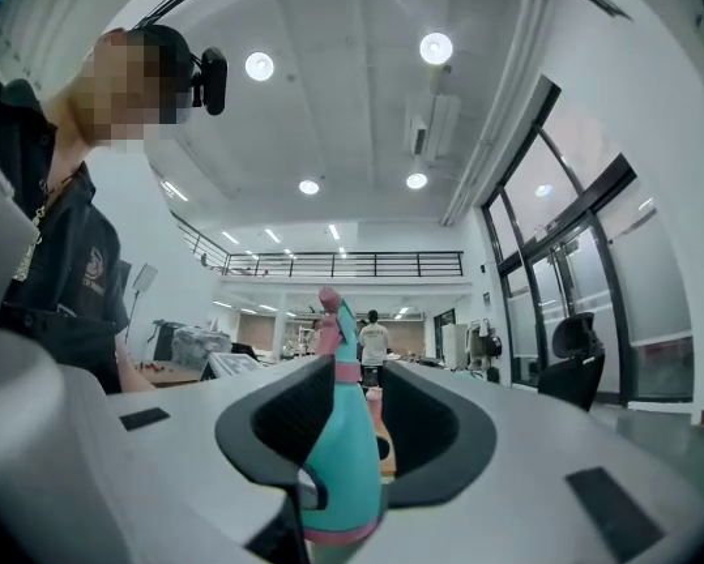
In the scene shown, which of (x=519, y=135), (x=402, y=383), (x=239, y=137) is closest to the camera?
(x=402, y=383)

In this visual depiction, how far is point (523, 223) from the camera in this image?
9.026 feet

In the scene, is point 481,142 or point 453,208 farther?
point 453,208

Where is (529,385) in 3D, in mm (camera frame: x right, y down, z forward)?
(2949, 1841, 2443)

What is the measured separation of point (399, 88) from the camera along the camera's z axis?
2.312 meters

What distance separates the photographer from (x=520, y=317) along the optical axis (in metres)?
2.901

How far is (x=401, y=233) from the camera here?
16.399 ft

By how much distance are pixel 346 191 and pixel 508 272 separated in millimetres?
3942

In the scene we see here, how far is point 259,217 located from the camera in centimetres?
499.8

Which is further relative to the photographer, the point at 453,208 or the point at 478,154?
the point at 453,208

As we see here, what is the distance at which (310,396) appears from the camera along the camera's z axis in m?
0.087

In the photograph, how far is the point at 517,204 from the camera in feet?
9.255

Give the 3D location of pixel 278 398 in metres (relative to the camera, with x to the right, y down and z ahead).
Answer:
(-0.028, 0.045, 0.069)

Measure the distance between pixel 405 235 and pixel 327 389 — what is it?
17.145 ft

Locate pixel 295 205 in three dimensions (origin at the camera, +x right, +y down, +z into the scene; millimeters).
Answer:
(-1453, -1931, 4728)

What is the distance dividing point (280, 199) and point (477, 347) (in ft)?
18.565

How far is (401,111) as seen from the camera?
106.01 inches

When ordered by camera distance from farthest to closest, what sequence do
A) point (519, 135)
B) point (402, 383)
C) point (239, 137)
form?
point (239, 137)
point (519, 135)
point (402, 383)

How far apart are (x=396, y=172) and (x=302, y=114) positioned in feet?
7.473

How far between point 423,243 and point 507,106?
3.514m

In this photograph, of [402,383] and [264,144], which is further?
[264,144]

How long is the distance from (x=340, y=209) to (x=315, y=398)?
505.7 cm

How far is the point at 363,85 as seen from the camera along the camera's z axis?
2.285 m
